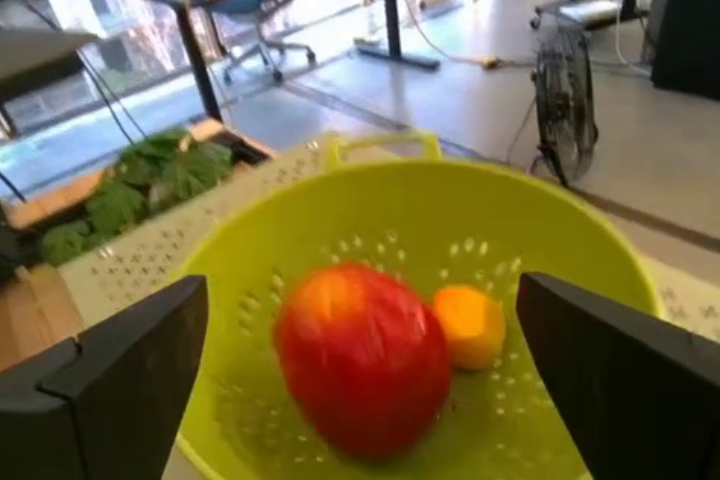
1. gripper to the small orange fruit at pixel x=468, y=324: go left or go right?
right
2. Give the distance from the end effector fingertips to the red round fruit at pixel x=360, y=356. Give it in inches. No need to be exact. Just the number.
2
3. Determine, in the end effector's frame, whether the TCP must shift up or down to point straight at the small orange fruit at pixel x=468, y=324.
down
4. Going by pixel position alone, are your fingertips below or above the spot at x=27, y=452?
above
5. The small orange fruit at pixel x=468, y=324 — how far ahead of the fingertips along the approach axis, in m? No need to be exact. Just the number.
0.06
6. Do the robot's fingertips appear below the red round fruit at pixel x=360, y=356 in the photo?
no
